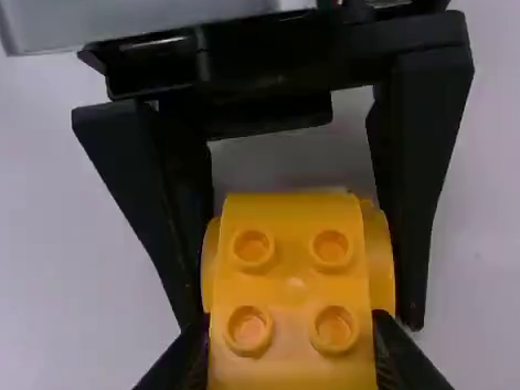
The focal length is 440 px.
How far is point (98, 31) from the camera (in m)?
0.066
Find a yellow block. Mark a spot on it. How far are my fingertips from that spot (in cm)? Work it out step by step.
Where the fingertips would meet: pixel (296, 337), depth: about 9.5 cm
Yellow block: pixel (297, 266), depth: about 9.1 cm
Forward = object depth - fingertip depth = 9.1 - 9.5 = -0.4 cm
Right of the fingertips: about 0.0 cm
Down from the fingertips: about -1.6 cm
Distance = sqrt(forward^2 + right^2 + down^2) = sqrt((-0.4)^2 + 0.0^2 + (-1.6)^2) = 1.6 cm
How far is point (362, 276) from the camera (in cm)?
8.9
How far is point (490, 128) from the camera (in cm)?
17.3
